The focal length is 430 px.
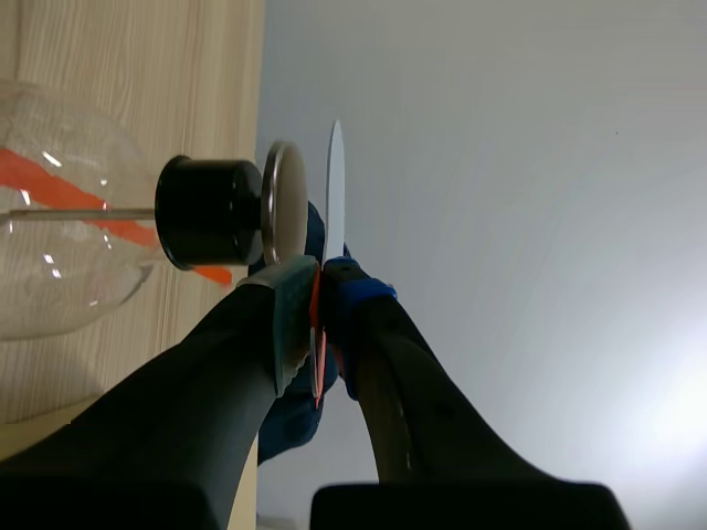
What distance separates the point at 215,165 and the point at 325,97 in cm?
91.6

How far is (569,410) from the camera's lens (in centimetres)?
149.5

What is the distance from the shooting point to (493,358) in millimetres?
1379

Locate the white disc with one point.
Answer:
(336, 188)

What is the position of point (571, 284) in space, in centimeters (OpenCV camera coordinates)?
(59.9, 6.2, 121.9)

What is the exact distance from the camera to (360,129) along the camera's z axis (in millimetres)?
1022

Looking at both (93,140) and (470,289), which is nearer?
(93,140)

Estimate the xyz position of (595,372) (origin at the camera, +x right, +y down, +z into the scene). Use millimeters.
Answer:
(766, 358, 1393)

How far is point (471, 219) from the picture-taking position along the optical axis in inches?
44.42

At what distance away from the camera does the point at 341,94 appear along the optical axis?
3.222 ft

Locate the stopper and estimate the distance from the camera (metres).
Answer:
(210,212), 0.132 metres

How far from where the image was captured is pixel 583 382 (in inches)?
55.80

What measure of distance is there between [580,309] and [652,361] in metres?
0.343

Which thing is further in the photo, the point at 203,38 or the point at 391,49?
the point at 391,49

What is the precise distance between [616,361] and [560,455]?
507 millimetres

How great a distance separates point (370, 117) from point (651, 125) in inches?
26.03

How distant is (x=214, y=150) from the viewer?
1.569ft

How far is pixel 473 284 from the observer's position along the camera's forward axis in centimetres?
123.1
